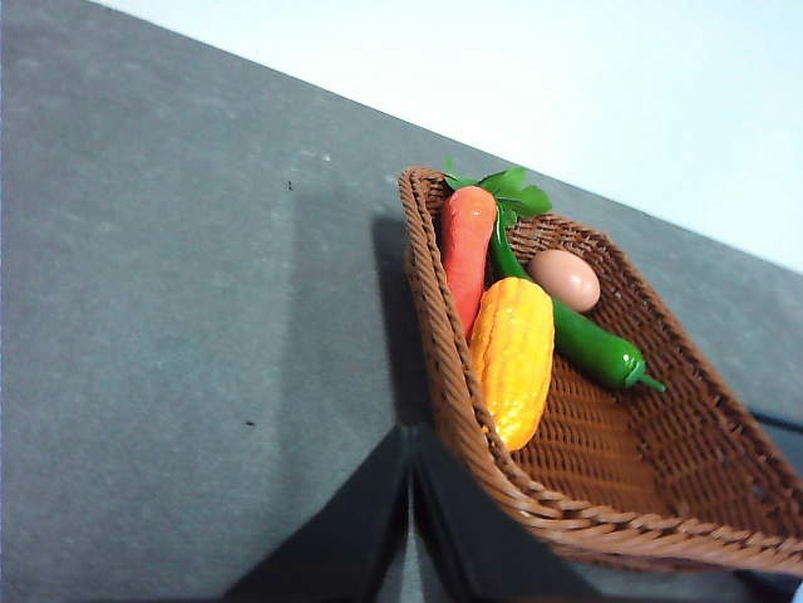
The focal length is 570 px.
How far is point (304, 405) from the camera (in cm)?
28.9
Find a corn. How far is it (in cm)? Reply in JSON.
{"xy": [512, 358], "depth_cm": 29.3}
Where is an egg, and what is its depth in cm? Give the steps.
Position in the image: (565, 279)
Edges: (535, 256), (598, 298)
Size in pixels = √((598 − 535)² + (298 − 256)²) = 76 px
Real size ≈ 5.9 cm
Distance = focal length × real size / size in pixels = 570 × 5.9 / 76 = 44.2 cm
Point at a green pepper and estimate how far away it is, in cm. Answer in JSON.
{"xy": [584, 342], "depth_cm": 38.2}
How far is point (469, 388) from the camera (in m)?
0.25
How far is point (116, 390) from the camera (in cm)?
25.2
